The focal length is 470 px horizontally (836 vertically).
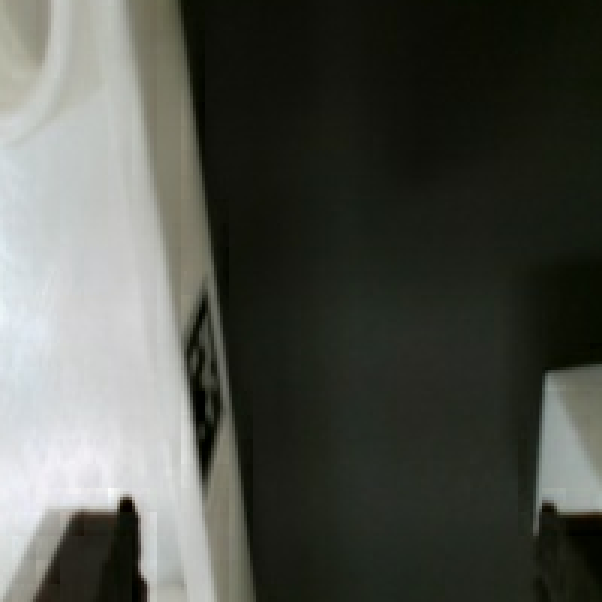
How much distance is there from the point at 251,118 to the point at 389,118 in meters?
0.034

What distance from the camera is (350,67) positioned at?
0.113m

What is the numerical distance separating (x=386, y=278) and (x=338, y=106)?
29 mm

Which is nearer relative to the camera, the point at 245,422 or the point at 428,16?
the point at 428,16

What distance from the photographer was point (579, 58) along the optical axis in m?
0.111

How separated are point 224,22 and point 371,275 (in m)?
0.051

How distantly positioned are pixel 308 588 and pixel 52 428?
0.266 ft

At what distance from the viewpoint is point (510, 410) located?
0.134 metres

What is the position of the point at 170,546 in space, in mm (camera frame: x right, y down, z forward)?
(-40, 43, 148)

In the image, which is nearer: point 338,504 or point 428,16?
point 428,16

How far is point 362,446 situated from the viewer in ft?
0.454

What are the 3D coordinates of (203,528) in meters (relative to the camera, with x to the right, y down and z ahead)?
(-0.022, 0.029, 0.110)

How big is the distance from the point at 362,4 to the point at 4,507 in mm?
134

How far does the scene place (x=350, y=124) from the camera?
116mm

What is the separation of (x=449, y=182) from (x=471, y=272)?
1.6 cm

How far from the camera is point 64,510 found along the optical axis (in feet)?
0.481

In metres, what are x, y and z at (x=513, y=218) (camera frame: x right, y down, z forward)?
(0.054, -0.012, 0.121)

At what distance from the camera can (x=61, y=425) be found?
14.0cm

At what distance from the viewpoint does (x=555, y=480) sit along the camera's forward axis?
12.7cm

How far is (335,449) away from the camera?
0.456 ft
